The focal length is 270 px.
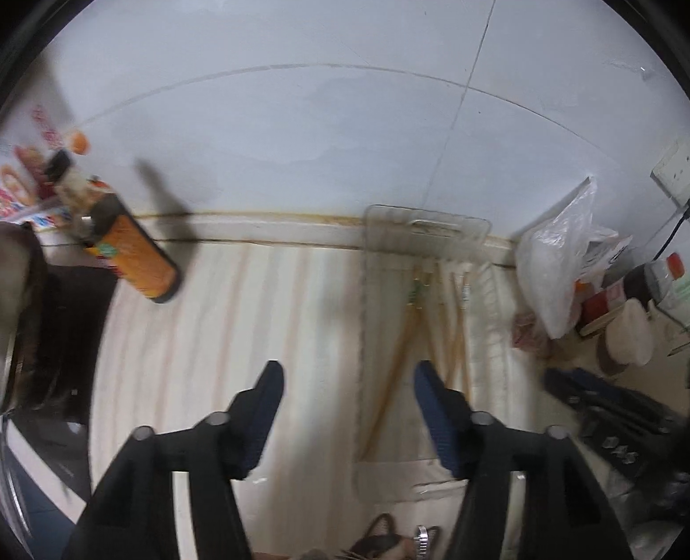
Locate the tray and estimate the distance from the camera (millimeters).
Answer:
(427,224), 306 millimeters

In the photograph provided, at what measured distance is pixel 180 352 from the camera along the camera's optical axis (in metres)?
0.28

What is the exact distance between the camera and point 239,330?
303 millimetres

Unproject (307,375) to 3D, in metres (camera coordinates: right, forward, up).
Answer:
(-0.041, 0.284, -0.104)

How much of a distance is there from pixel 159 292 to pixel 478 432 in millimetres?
357

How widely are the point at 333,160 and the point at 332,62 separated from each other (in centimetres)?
10.2

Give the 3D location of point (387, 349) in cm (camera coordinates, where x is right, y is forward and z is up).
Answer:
(4.8, 30.0, -7.9)

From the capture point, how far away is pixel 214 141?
224mm

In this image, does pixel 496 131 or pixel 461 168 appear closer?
pixel 496 131

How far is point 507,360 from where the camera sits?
0.30 meters

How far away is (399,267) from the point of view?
0.35m

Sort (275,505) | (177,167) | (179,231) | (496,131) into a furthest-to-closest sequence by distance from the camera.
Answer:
(179,231)
(177,167)
(275,505)
(496,131)

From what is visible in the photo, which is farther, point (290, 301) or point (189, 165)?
point (290, 301)

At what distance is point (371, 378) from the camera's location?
0.28 meters

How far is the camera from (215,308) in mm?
314

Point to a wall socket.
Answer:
(676, 172)

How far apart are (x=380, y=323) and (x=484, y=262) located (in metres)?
0.17

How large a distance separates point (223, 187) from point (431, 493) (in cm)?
42.3

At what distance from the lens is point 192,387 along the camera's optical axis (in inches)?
10.46

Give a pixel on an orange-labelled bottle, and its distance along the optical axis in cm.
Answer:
(137, 250), 22.8 cm
